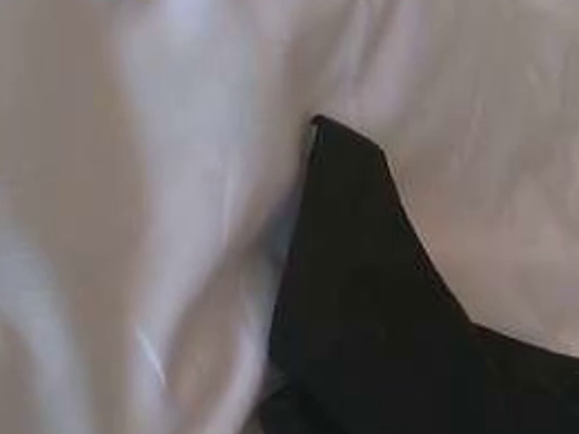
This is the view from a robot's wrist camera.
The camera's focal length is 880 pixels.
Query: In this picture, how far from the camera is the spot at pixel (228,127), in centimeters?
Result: 23.8 centimeters
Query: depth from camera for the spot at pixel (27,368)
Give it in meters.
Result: 0.175 meters
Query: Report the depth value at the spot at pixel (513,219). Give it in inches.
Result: 16.5 inches
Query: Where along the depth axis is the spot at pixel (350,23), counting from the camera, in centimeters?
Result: 28.7 centimeters
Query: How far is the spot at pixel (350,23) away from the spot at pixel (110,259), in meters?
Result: 0.126 meters
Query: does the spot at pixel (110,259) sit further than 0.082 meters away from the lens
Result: yep
